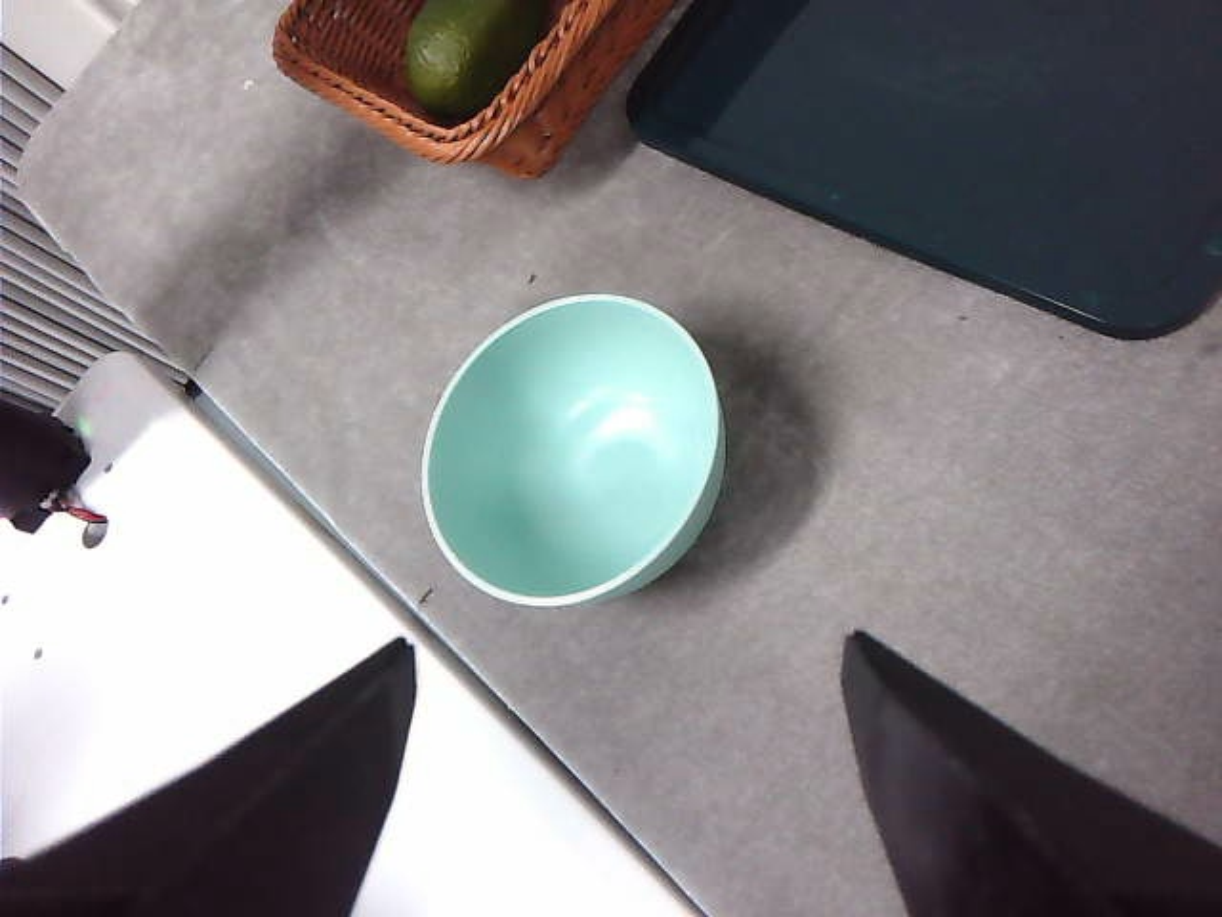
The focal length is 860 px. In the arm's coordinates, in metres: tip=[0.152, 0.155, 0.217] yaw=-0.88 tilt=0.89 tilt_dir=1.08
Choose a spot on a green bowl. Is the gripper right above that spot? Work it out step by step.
Green bowl: at (571, 447)
Where the gripper would land: (876, 773)
Gap right in the picture ≈ -0.109 m
Gap up in the picture ≈ 0.132 m
Picture right, in the arm's axes = (cos(yaw), sin(yaw)) = (cos(-0.88), sin(-0.88)) = (0.637, -0.771)
Picture up, in the arm's axes = (-sin(yaw), cos(yaw)) = (0.771, 0.637)
Move = gap right × picture right + gap up × picture up = -0.109 × (0.637, -0.771) + 0.132 × (0.771, 0.637) = (0.032, 0.168) m
Goal = tip + move = (0.152, 0.155) + (0.032, 0.168) = (0.184, 0.323) m
Distance to move = √(0.032² + 0.168²) = 0.171 m
Lined up (within 0.02 m)? 0.171 ≥ 0.02, so no
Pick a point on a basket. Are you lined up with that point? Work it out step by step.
Basket: at (506, 106)
Where the gripper would land: (876, 773)
Gap right in the picture ≈ -0.112 m
Gap up in the picture ≈ 0.268 m
Picture right, in the arm's axes = (cos(yaw), sin(yaw)) = (cos(-0.88), sin(-0.88)) = (0.637, -0.771)
Picture up, in the arm's axes = (-sin(yaw), cos(yaw)) = (0.771, 0.637)
Move = gap right × picture right + gap up × picture up = -0.112 × (0.637, -0.771) + 0.268 × (0.771, 0.637) = (0.135, 0.257) m
Goal = tip + move = (0.152, 0.155) + (0.135, 0.257) = (0.287, 0.412) m
Distance to move = √(0.135² + 0.257²) = 0.290 m
Lined up (within 0.02 m)? 0.290 ≥ 0.02, so no
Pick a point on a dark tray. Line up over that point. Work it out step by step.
Dark tray: at (953, 132)
Where the gripper would land: (876, 773)
Gap right in the picture ≈ 0.060 m
Gap up in the picture ≈ 0.241 m
Picture right, in the arm's axes = (cos(yaw), sin(yaw)) = (cos(-0.88), sin(-0.88)) = (0.637, -0.771)
Picture up, in the arm's axes = (-sin(yaw), cos(yaw)) = (0.771, 0.637)
Move = gap right × picture right + gap up × picture up = 0.060 × (0.637, -0.771) + 0.241 × (0.771, 0.637) = (0.224, 0.107) m
Goal = tip + move = (0.152, 0.155) + (0.224, 0.107) = (0.376, 0.262) m
Distance to move = √(0.224² + 0.107²) = 0.248 m
Lined up before the move (within 0.02 m)? 0.248 ≥ 0.02, so no
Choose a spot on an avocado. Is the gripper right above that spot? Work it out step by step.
Avocado: at (468, 48)
Where the gripper would land: (876, 773)
Gap right in the picture ≈ -0.146 m
Gap up in the picture ≈ 0.331 m
Picture right, in the arm's axes = (cos(yaw), sin(yaw)) = (cos(-0.88), sin(-0.88)) = (0.637, -0.771)
Picture up, in the arm's axes = (-sin(yaw), cos(yaw)) = (0.771, 0.637)
Move = gap right × picture right + gap up × picture up = -0.146 × (0.637, -0.771) + 0.331 × (0.771, 0.637) = (0.162, 0.323) m
Goal = tip + move = (0.152, 0.155) + (0.162, 0.323) = (0.314, 0.478) m
Distance to move = √(0.162² + 0.323²) = 0.361 m
Lined up (within 0.02 m)? 0.361 ≥ 0.02, so no
